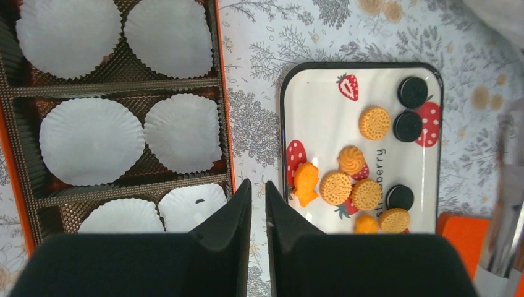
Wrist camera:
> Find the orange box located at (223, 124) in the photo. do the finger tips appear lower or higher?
In the photo, the finger tips appear lower than the orange box located at (223, 124).
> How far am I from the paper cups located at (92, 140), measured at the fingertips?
Around 23.3 cm, I'd say.
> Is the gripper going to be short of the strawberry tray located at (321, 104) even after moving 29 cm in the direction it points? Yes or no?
No.
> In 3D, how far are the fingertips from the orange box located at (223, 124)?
15.6 cm from the fingertips.
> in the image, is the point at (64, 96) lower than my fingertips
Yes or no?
No.
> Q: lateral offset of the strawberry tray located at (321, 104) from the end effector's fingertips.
For the strawberry tray located at (321, 104): 8.2 cm to the right.
